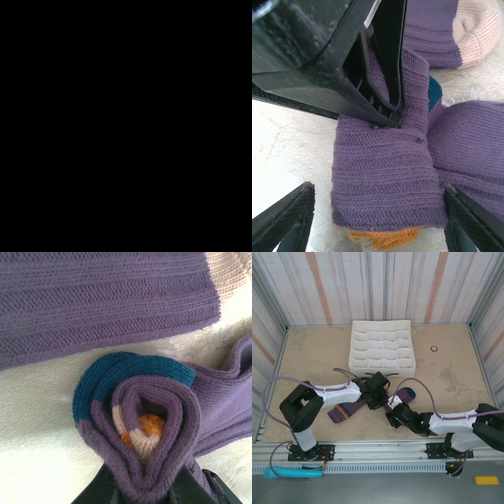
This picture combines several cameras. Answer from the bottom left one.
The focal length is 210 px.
- the purple sock at (146, 425) depth from viewpoint: 8.0 centimeters
- closer: point (129, 274) or point (92, 478): point (129, 274)
- point (139, 427) z distance from camera: 7.9 centimeters
- viewer distance to point (60, 411): 9.4 centimeters
